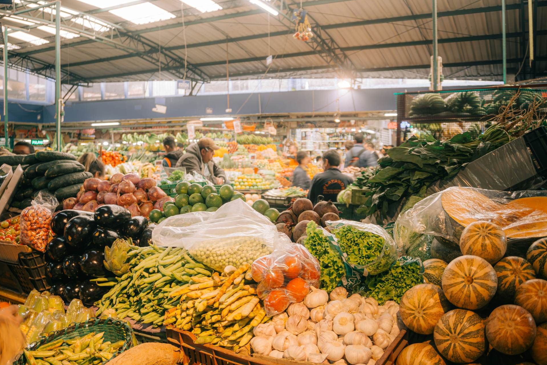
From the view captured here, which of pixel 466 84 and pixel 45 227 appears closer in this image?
pixel 45 227

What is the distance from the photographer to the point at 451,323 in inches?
58.5

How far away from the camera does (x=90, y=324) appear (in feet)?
7.52

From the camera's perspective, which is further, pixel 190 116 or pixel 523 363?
pixel 190 116

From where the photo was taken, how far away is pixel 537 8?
878cm

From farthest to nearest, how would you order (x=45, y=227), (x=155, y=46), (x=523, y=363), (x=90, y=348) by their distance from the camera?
(x=155, y=46), (x=45, y=227), (x=90, y=348), (x=523, y=363)

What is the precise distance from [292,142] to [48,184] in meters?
10.1

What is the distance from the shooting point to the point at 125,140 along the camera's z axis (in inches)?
551

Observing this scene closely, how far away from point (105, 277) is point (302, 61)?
1271 cm

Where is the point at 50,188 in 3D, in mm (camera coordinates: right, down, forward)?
(-2764, 74, 4308)

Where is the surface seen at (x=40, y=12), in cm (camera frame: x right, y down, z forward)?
(-763, -557, 1140)

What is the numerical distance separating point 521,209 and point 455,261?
2.86ft

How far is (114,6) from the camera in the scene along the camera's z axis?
10340 mm

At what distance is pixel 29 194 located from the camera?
4402mm

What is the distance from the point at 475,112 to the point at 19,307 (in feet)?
15.3

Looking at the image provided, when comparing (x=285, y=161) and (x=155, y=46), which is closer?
(x=285, y=161)

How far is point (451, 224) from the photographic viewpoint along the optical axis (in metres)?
2.01

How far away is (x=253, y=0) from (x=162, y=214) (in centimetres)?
572

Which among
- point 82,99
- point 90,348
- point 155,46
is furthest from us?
point 82,99

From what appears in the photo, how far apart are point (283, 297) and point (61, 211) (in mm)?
2377

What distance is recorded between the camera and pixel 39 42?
14.0 metres

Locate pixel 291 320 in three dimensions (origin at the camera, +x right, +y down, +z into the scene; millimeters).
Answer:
(99, 747, 1873)

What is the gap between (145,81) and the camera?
17.6 m
